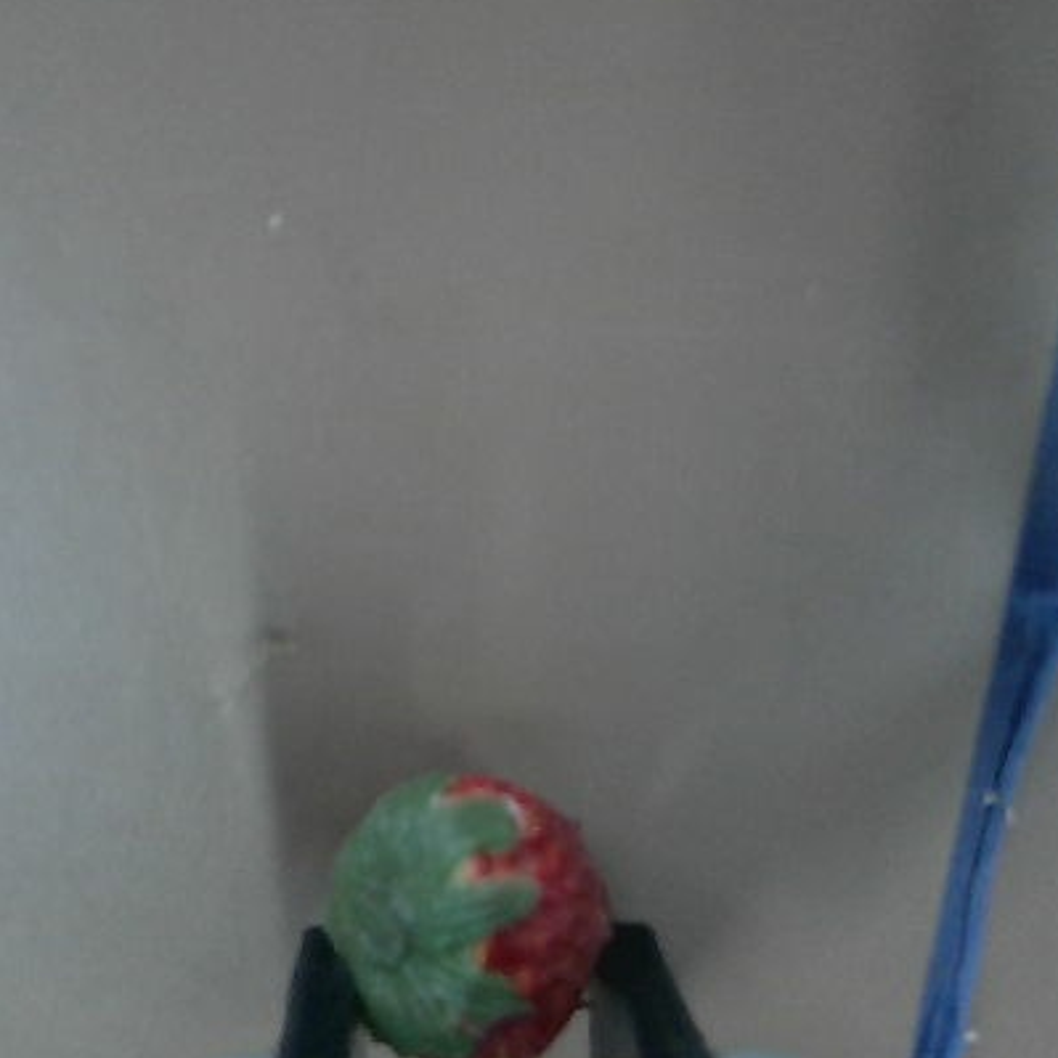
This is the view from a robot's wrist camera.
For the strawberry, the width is 1.3 inches.
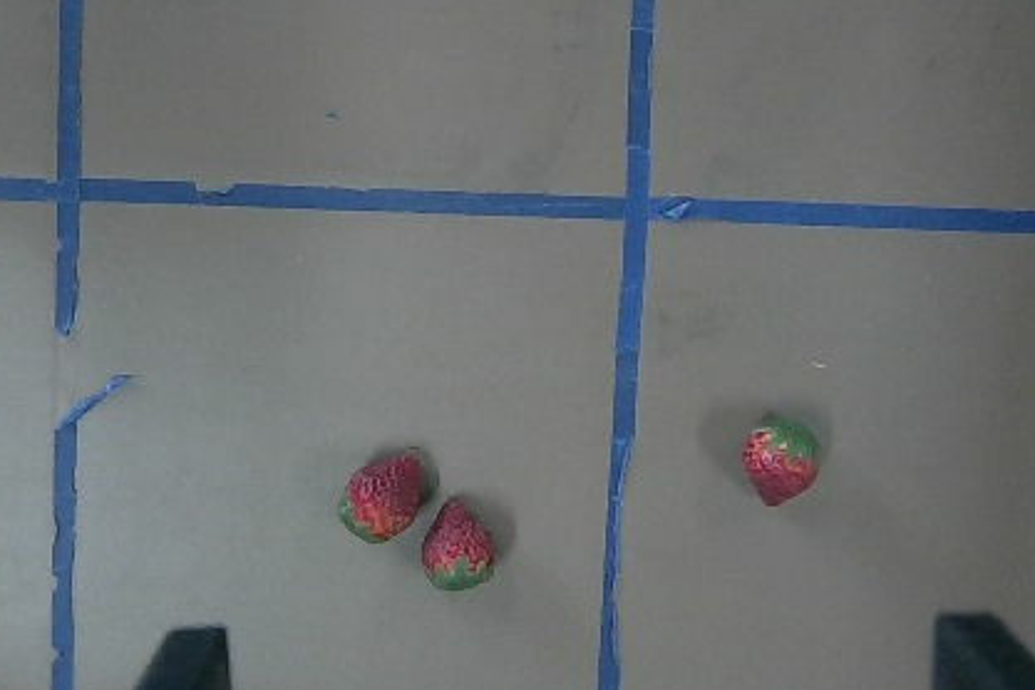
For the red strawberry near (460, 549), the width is 1.1 inches.
